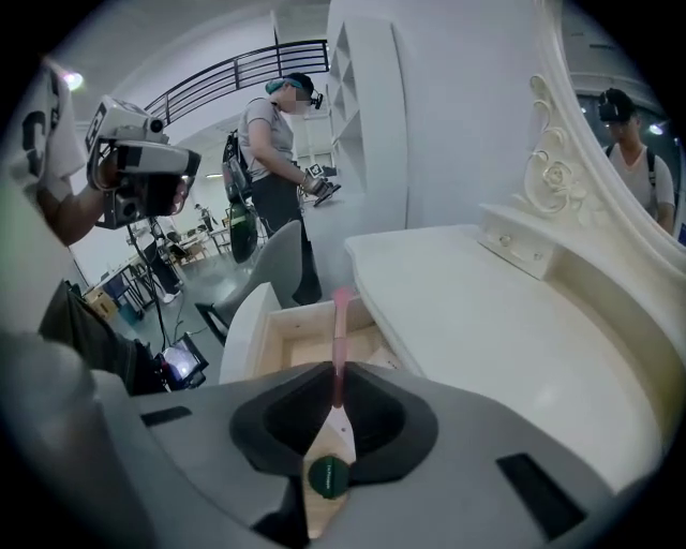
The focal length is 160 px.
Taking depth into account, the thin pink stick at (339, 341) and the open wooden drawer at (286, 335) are 23.3 cm apart.
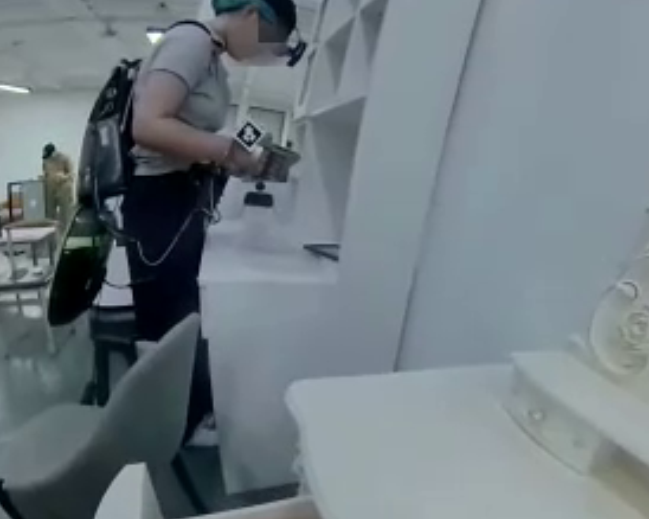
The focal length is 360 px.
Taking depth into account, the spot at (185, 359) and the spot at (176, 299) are 58.7 cm apart.
